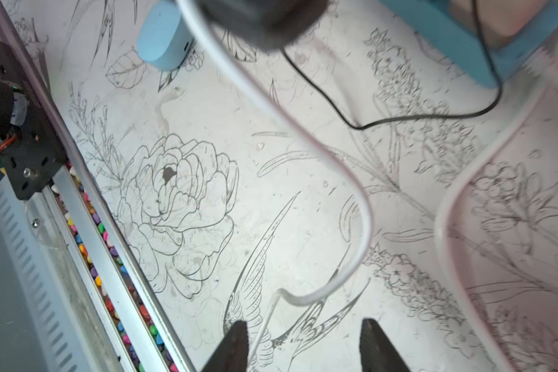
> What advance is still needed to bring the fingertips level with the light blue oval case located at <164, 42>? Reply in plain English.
The axial distance from the jaws to the light blue oval case located at <164, 42> is 20.2 centimetres.
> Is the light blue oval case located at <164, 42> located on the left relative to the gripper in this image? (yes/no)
Yes
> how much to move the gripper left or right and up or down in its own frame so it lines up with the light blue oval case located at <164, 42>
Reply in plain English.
To line the gripper up with the light blue oval case located at <164, 42> in its own frame, it should move 12.5 centimetres left and 8.4 centimetres up.
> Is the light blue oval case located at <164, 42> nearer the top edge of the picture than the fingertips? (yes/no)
Yes.
